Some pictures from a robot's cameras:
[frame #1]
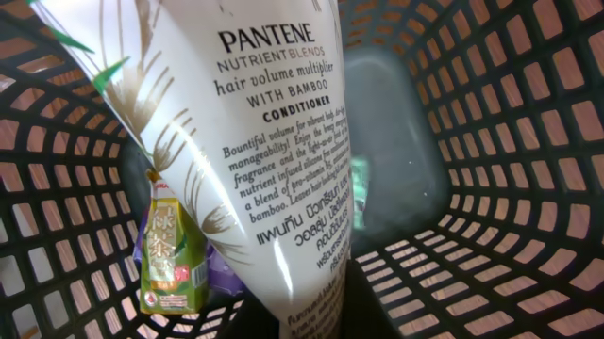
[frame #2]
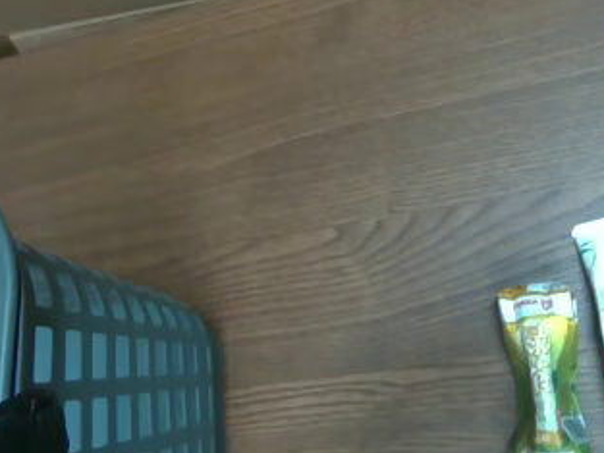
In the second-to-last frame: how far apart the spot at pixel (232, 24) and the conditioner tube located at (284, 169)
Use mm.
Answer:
35 millimeters
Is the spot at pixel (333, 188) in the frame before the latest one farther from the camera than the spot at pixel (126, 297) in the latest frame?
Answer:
no
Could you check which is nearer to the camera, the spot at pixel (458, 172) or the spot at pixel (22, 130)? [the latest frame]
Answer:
the spot at pixel (458, 172)
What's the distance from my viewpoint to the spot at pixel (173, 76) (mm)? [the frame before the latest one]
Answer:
64 millimeters
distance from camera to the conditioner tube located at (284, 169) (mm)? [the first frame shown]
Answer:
73 millimeters
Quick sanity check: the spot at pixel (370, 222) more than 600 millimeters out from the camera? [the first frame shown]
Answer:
no
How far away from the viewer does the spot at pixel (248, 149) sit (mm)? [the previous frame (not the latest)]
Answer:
69 millimeters
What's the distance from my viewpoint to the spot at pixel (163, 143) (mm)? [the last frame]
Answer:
622 millimeters
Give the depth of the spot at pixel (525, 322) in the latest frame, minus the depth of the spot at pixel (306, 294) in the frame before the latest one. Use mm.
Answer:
353 millimeters
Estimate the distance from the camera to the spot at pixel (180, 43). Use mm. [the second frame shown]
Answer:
639 millimeters
